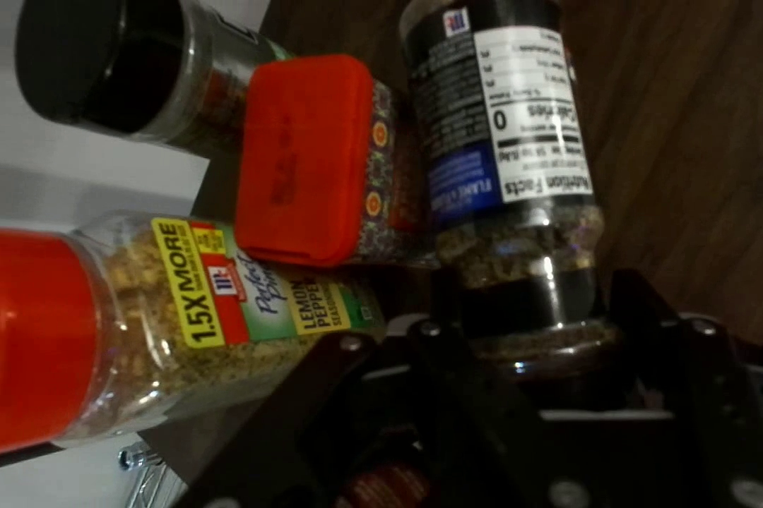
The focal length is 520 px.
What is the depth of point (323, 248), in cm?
15.7
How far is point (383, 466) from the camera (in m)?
0.155
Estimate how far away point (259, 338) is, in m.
0.164
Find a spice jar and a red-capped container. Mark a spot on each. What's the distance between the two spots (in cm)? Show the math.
Spice jar: at (153, 329), depth ≈ 13.9 cm
Red-capped container: at (332, 207), depth ≈ 15.5 cm
Gap across the image ≈ 5.6 cm
Depth gap = 15.5 - 13.9 = 1.6 cm
Distance = sqrt(gap across the image^2 + depth gap^2) = sqrt(5.6^2 + 1.6^2) = 5.8 cm
